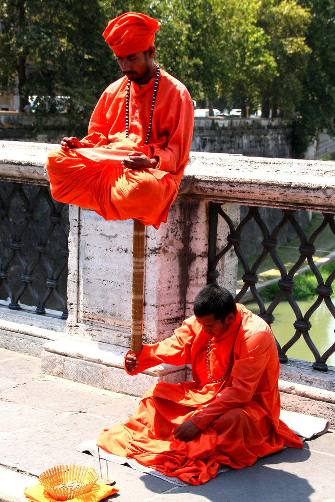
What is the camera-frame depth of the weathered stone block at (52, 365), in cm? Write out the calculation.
Opposite edges: (40, 354), (65, 358)
Actual size across the view ≈ 15.0 cm
Apparent size = √((65 - 40)² + (358 - 354)²) = 25 px
Focal length ≈ 1160 px
Depth = focal length · actual size / apparent size = 1160 · 15.0 / 25 = 696.0 cm
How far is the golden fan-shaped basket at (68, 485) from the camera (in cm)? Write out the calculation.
Opposite edges: (45, 488), (95, 471)
Actual size across the view ≈ 20.2 cm
Apparent size = √((95 - 45)² + (488 - 471)²) = 53 px
Depth = focal length · actual size / apparent size = 1160 · 20.2 / 53 = 442.1 cm
